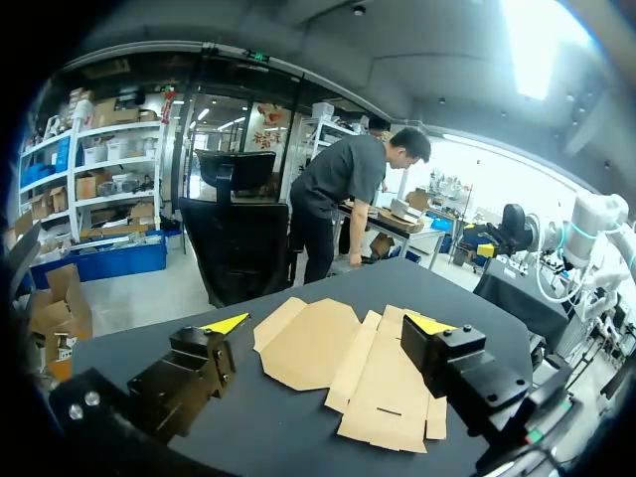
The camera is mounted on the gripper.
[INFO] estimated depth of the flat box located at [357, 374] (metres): 0.32
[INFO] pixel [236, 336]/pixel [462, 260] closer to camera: pixel [236, 336]
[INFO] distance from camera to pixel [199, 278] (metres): 1.59
